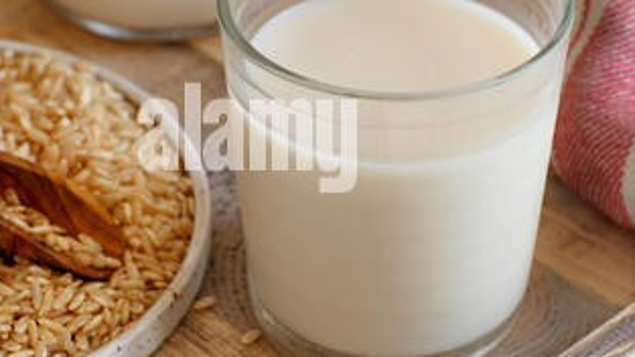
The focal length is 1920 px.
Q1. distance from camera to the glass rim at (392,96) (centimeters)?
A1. 42.5

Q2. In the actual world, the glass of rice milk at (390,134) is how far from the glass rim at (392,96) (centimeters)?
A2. 1.2

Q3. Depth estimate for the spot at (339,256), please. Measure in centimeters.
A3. 46.4

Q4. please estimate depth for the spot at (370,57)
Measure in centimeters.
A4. 46.3

